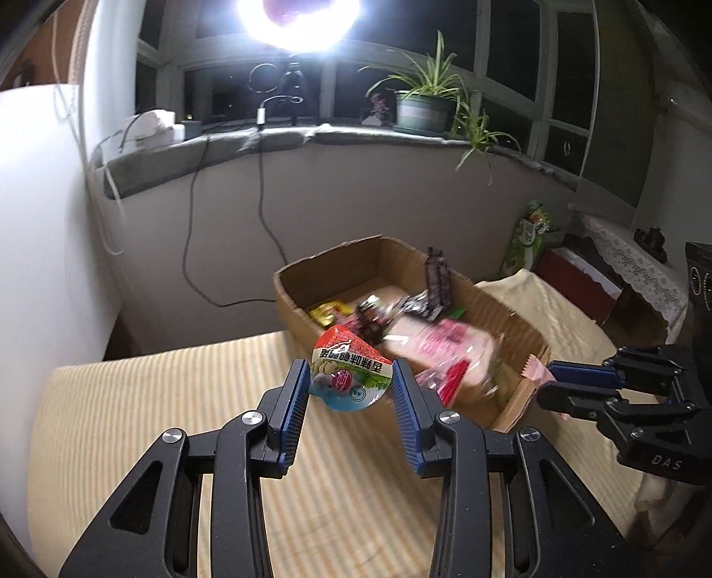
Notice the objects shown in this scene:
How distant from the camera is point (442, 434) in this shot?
71 millimetres

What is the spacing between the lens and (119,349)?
48.4 centimetres

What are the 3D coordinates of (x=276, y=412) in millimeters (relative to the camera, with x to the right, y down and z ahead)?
(-24, 38, 81)

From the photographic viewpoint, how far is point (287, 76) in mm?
457

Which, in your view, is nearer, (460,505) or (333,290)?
(460,505)

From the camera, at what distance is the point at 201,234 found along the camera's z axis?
1.533 ft

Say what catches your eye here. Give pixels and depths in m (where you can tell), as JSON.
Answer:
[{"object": "striped cloth", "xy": [133, 422], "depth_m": 0.176}, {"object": "bright lamp", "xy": [298, 17]}, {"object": "white wall", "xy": [45, 222]}, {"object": "potted plant", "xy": [418, 106], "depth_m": 0.522}, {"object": "cardboard box", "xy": [293, 303]}]

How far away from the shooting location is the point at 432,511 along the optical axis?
0.500ft

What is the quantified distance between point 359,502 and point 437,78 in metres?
0.80

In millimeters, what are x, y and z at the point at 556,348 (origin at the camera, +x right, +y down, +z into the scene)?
(276, 72, 287)

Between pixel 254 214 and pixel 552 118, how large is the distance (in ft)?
6.97

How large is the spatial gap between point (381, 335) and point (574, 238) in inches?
43.56

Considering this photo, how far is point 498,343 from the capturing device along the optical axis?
24.4 cm

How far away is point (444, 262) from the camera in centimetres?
28.9

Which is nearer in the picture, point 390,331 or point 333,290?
point 390,331

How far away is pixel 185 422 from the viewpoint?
193 millimetres

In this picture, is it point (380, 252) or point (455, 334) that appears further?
point (380, 252)

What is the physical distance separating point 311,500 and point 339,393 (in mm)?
120
